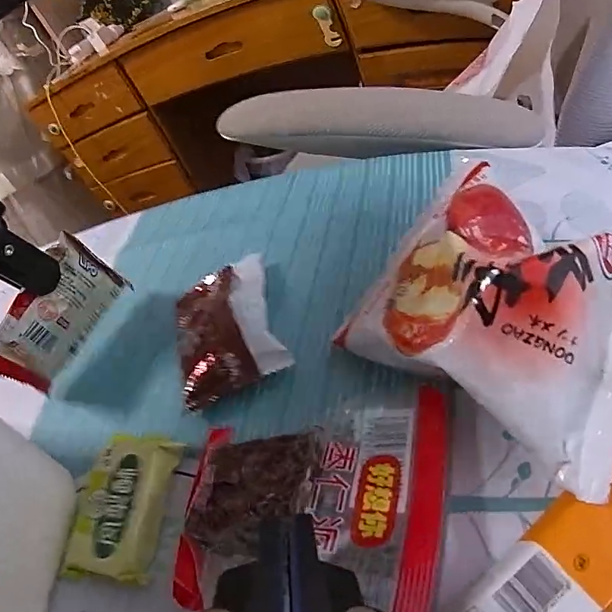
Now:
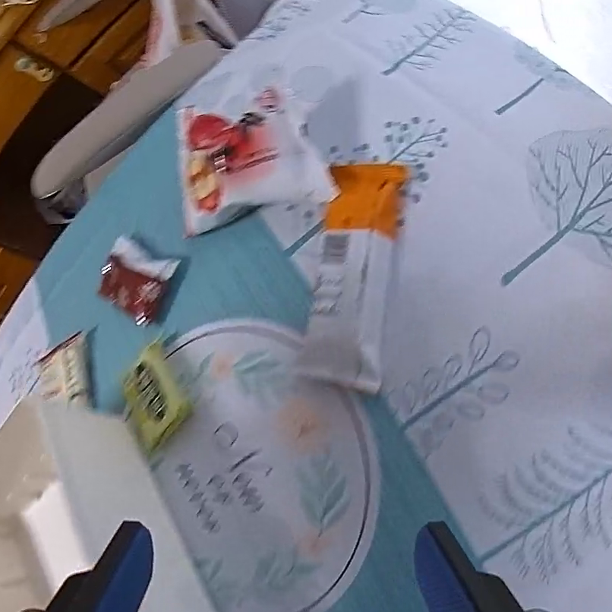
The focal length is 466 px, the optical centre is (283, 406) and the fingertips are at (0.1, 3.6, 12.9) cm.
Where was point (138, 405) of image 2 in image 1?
[92, 502]
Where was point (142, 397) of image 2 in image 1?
[104, 500]
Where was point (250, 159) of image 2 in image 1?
[529, 326]
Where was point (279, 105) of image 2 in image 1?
out of view
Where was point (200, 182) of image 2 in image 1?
[416, 285]
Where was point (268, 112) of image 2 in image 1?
[601, 274]
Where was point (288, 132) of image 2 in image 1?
[605, 331]
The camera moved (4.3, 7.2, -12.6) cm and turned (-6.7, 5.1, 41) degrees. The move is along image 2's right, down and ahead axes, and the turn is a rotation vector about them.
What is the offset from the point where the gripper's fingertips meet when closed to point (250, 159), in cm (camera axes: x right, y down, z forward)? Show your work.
Match in image 1: (529, 326)
Lens distortion: too large to triangulate
Estimated depth: about 24.0 cm
Right of the camera: about -1.9 cm
Down from the camera: about -14.2 cm
From the fingertips = (right, down, depth) - fingertips = (-1.9, -14.2, 24.0) - (0.1, 3.6, 12.9) = (-2.0, -17.8, 11.1) cm
Would the fingertips close on that exact spot? no
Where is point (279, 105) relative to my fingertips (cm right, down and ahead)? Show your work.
Match in image 1: out of view, so can't triangulate
Estimated depth: about 23.8 cm
Right of the camera: about -0.2 cm
Down from the camera: about -18.1 cm
From the fingertips = (right, down, depth) - fingertips = (-0.2, -18.1, 23.8) - (0.1, 3.6, 12.9) = (-0.3, -21.7, 10.9) cm
Would the fingertips close on that exact spot? no
